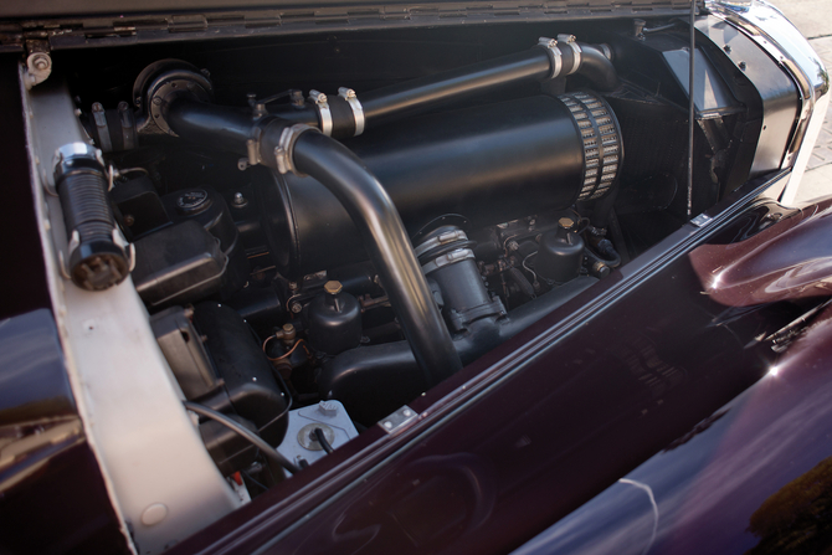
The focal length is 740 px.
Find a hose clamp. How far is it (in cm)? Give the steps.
Location: (440, 241)
Opposite edges: (414, 251), (465, 232)
Size in the image = sqrt((465 - 414)^2 + (251 - 232)^2) = 54 px
True size ≈ 7.2 cm
Distance = focal length * true size / size in the image = 740 * 7.2 / 54 = 98.7 cm
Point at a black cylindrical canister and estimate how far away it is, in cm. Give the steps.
Location: (455, 173)
Opposite edges: (268, 225), (616, 128)
Size in the image = sqrt((616 - 268)^2 + (225 - 128)^2) = 361 px
True size ≈ 49.4 cm
Distance = focal length * true size / size in the image = 740 * 49.4 / 361 = 101.3 cm
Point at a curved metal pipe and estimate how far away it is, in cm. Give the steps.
Location: (473, 82)
Opposite edges: (272, 112), (605, 57)
Size in the image = sqrt((605 - 272)^2 + (112 - 57)^2) = 338 px
True size ≈ 45.8 cm
Distance = focal length * true size / size in the image = 740 * 45.8 / 338 = 100.3 cm
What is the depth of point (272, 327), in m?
0.971
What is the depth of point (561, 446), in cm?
68.7
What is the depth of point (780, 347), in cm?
77.0
